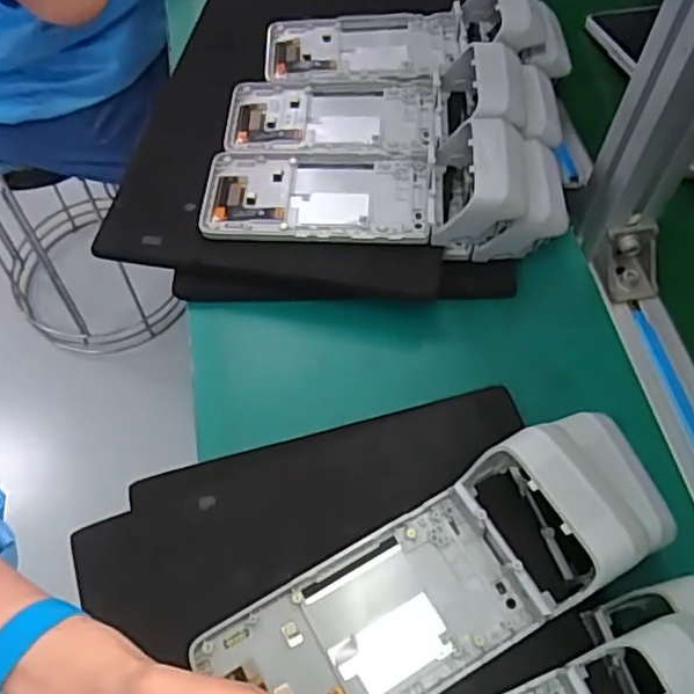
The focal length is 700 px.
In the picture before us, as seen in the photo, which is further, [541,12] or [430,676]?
[541,12]

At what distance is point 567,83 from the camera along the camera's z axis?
0.650m

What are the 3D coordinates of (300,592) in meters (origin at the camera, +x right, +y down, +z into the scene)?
(-0.025, 0.129, 0.365)

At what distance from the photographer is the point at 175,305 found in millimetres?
1239

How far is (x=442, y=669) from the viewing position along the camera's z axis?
345mm

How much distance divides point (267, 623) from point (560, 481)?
6.51 inches

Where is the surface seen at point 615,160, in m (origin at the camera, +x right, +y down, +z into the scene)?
(0.166, -0.116, 0.440)

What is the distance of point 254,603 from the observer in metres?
0.362

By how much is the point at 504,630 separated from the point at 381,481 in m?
0.100

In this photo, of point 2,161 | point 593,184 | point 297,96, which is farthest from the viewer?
point 2,161

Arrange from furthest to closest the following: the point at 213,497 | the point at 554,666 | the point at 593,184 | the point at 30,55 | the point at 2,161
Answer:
the point at 2,161 → the point at 30,55 → the point at 593,184 → the point at 213,497 → the point at 554,666

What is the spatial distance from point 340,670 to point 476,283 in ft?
0.896

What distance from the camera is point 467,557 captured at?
0.373 metres

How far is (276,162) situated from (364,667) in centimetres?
34.6

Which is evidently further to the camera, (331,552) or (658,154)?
(658,154)

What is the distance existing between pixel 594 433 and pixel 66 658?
28.4 centimetres

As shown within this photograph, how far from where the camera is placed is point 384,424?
434 millimetres

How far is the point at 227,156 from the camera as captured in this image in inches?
20.41

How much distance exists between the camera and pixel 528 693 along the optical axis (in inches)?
13.30

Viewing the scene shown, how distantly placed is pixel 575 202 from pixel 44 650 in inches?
17.44

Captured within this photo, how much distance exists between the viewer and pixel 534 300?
0.503m

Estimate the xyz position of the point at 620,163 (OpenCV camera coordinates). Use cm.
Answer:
(16.8, -11.3, 43.7)
